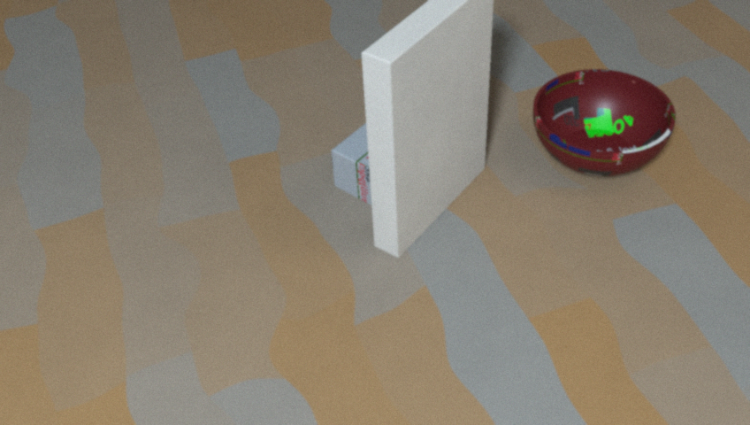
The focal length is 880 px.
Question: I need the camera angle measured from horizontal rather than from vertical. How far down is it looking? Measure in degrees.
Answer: 44

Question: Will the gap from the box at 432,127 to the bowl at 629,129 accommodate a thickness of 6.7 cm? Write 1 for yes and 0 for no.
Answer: 0

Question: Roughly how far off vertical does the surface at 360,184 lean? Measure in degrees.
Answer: 0

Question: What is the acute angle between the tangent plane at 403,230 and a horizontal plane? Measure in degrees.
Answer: 90

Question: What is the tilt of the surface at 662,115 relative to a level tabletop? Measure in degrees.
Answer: 77

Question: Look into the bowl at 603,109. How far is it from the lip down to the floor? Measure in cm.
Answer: 3.7

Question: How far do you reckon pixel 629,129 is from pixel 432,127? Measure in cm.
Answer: 18.2

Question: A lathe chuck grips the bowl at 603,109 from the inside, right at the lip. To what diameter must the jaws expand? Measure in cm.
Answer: 9.1

